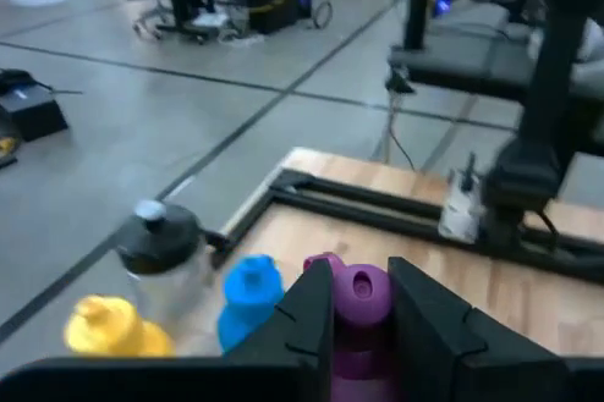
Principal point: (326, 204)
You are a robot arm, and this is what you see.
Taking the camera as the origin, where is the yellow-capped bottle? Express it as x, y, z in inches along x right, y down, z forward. (-6.0, 3.5, 10.8)
